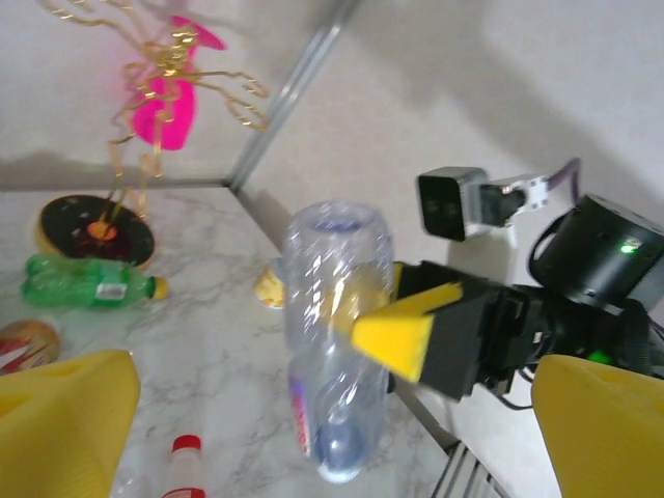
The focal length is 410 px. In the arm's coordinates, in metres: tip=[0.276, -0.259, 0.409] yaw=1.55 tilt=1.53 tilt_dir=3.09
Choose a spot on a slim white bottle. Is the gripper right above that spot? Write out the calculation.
Slim white bottle: at (185, 471)
Spot straight below the gripper: below the picture
Offset right in the picture: about 0.065 m
Offset up in the picture: about 0.156 m
Picture right, in the arm's axes = (cos(yaw), sin(yaw)) = (cos(1.55), sin(1.55)) = (0.021, 1.000)
Picture up, in the arm's axes = (-sin(yaw), cos(yaw)) = (-1.000, 0.021)
Move = offset right * picture right + offset up * picture up = 0.065 * (0.021, 1.000) + 0.156 * (-1.000, 0.021) = (-0.155, 0.068) m
Target = tip + move = (0.276, -0.259) + (-0.155, 0.068) = (0.121, -0.191) m
Distance to move = sqrt((-0.155)^2 + 0.068^2) = 0.169 m
Lined up (within 0.02 m)? 0.169 >= 0.02, so no
